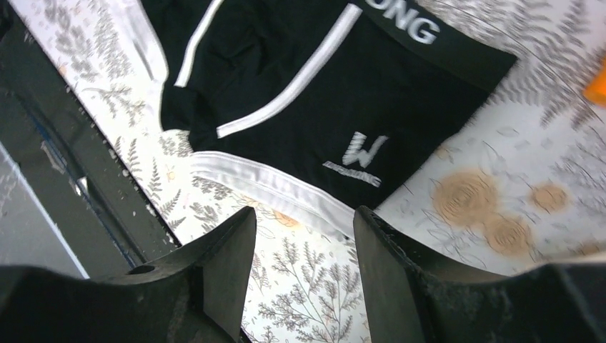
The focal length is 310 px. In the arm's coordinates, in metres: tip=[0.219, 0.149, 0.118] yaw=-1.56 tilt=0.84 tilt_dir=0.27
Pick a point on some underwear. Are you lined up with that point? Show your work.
Underwear: at (322, 89)
Spot straight below the gripper: (339, 189)
Gap right in the picture ≈ -0.015 m
Gap up in the picture ≈ 0.078 m
Picture right, in the arm's axes = (cos(yaw), sin(yaw)) = (cos(-1.56), sin(-1.56)) = (0.011, -1.000)
Picture up, in the arm's axes = (-sin(yaw), cos(yaw)) = (1.000, 0.011)
Move = gap right * picture right + gap up * picture up = -0.015 * (0.011, -1.000) + 0.078 * (1.000, 0.011) = (0.078, 0.016) m
Goal = tip + move = (0.219, 0.149) + (0.078, 0.016) = (0.297, 0.165) m
Length of the move = sqrt(0.078^2 + 0.016^2) = 0.080 m
Lined up (within 0.02 m)? 0.080 >= 0.02, so no
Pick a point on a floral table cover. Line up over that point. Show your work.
Floral table cover: at (502, 203)
Spot straight below the gripper: (339, 189)
Gap right in the picture ≈ 0.118 m
Gap up in the picture ≈ -0.010 m
Picture right, in the arm's axes = (cos(yaw), sin(yaw)) = (cos(-1.56), sin(-1.56)) = (0.011, -1.000)
Picture up, in the arm's axes = (-sin(yaw), cos(yaw)) = (1.000, 0.011)
Move = gap right * picture right + gap up * picture up = 0.118 * (0.011, -1.000) + (-0.010) * (1.000, 0.011) = (-0.009, -0.118) m
Goal = tip + move = (0.219, 0.149) + (-0.009, -0.118) = (0.210, 0.031) m
Length of the move = sqrt((-0.009)^2 + (-0.118)^2) = 0.118 m
Lined up already (within 0.02 m)? 0.118 >= 0.02, so no
